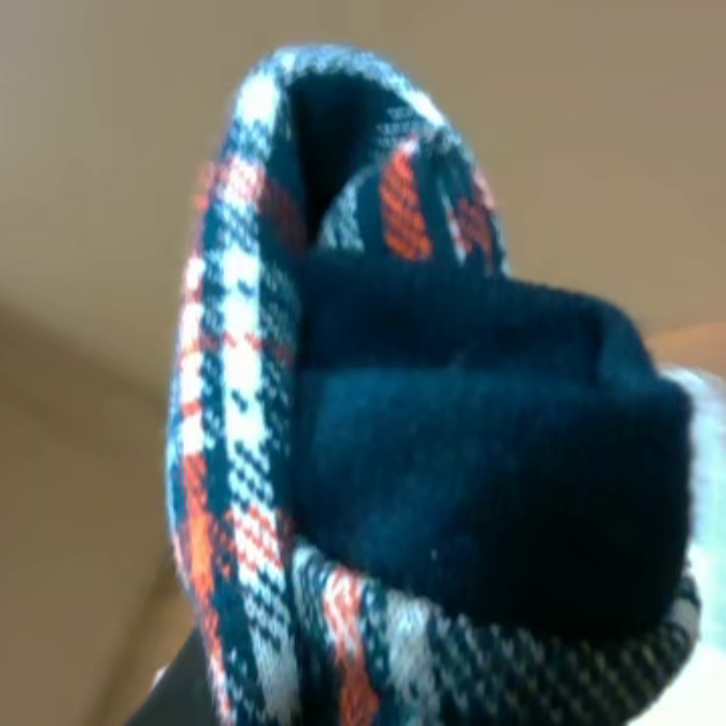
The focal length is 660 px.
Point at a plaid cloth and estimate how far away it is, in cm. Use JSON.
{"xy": [355, 636], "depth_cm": 5.8}
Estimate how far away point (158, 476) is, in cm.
112.5
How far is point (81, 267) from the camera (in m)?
0.82
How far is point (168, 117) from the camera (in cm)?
57.0
